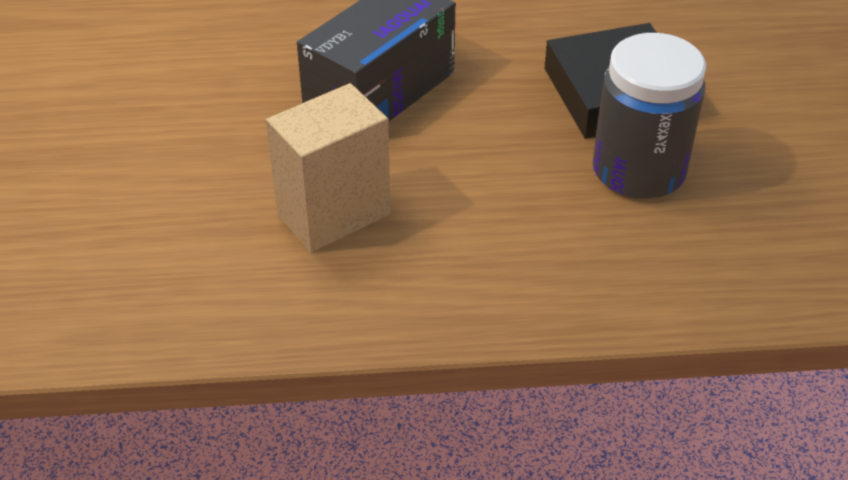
| the box @ x=381, y=52 z distance from camera | 890 millimetres |
| estimated depth of the surface at x=294, y=120 | 800 millimetres |
| the jar @ x=649, y=115 depth estimate | 817 millimetres |
| the box @ x=381, y=52 to the jar @ x=649, y=115 dist | 211 millimetres |
| camera range to the surface at x=186, y=9 | 1054 millimetres |
| depth order the surface at x=446, y=46 vs the surface at x=243, y=460 - farther | the surface at x=243, y=460 |
